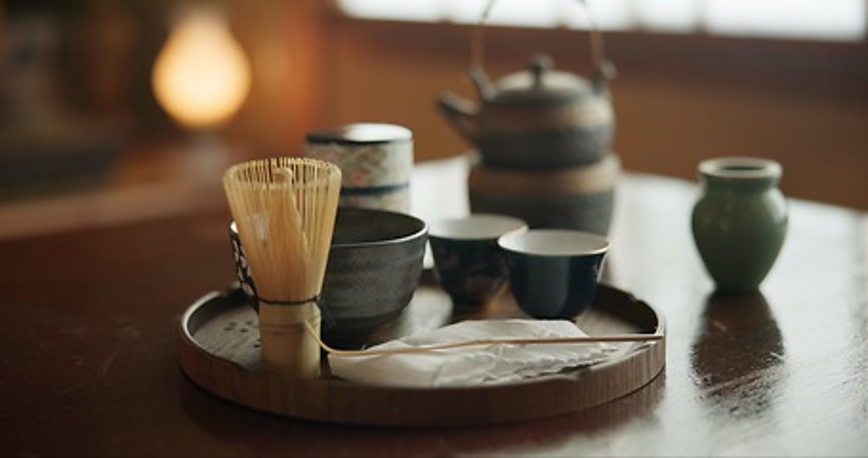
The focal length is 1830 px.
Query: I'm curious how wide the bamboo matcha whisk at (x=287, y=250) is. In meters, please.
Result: 0.05 meters
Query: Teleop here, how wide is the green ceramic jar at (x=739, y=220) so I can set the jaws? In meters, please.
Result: 0.07 meters
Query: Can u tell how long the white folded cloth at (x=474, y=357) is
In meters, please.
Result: 0.18 meters
